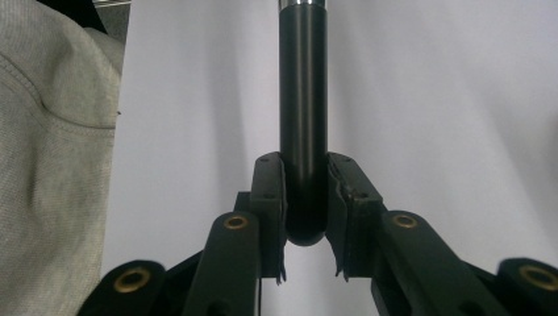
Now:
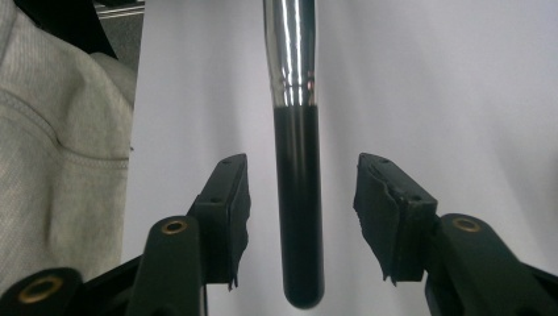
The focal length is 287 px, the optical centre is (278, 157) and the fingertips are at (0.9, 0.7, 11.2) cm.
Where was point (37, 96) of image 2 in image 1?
[19, 53]
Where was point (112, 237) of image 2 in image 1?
[99, 205]
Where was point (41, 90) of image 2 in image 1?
[23, 47]
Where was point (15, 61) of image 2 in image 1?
out of view
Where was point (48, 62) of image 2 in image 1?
[31, 21]
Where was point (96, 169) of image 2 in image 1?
[84, 136]
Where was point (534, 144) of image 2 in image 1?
[532, 107]
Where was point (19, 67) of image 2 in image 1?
[1, 22]
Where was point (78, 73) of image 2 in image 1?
[64, 38]
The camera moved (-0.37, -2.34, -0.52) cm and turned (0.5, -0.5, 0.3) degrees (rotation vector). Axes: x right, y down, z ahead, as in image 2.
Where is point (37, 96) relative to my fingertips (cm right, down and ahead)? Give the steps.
In image 1: (19, 53)
Lens distortion: small
With the camera's turn undone = (19, 53) rotated by (-0.5, 0.5, -0.3) degrees = (24, 58)
Parallax in y = 58 - 96 = -38 px
Pixels from centre = 58 - 157 = -99 px
Depth = (focal length · move down - pixels from centre · move ahead) / parallax = (287 · (-2.34) - (-99) · (-0.52)) / (-38) = (-671.58 - 51.48) / (-38) = -723.06 / (-38) = 19.0 cm
Right of the camera ≈ -16.1 cm
Down from the camera ≈ -4.1 cm
Offset = (right, down, depth) - fingertips = (-16.1, -4.1, 19.0) - (0.9, 0.7, 11.2) = (-17.0, -4.8, 7.8) cm
Is that point where the fingertips would close? no
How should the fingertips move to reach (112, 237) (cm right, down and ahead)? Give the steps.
In image 1: (99, 205)
Lens distortion: small
With the camera's turn undone = (99, 205) rotated by (-0.5, 0.5, -0.3) degrees = (102, 208)
Parallax in y = 208 - 237 = -29 px
Pixels from centre = 208 - 157 = 51 px
Depth = (focal length · move down - pixels from centre · move ahead) / parallax = (287 · (-2.34) - 51 · (-0.52)) / (-29) = (-671.58 - (-26.52)) / (-29) = -645.06 / (-29) = 22.2 cm
Right of the camera = (x - centre x) · depth / focal length = (112 - 278) · 22.2 / 287 = -12.8 cm
Down from the camera = (y - centre y) · depth / focal length = (237 - 157) · 22.2 / 287 = 6.2 cm
Offset = (right, down, depth) - fingertips = (-12.8, 6.2, 22.2) - (0.9, 0.7, 11.2) = (-13.7, 5.5, 11.0) cm
Is that point where the fingertips would close? no
